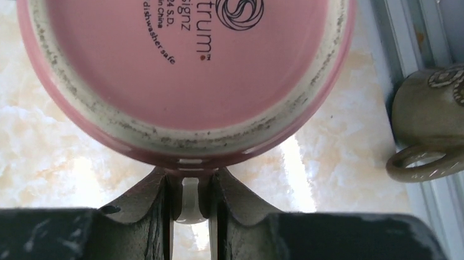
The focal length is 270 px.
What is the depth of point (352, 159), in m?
0.174
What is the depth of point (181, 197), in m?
0.110
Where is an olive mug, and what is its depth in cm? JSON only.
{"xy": [428, 119], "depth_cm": 15.2}
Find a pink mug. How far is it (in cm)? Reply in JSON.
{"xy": [185, 44], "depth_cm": 8.3}
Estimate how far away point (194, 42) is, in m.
0.083
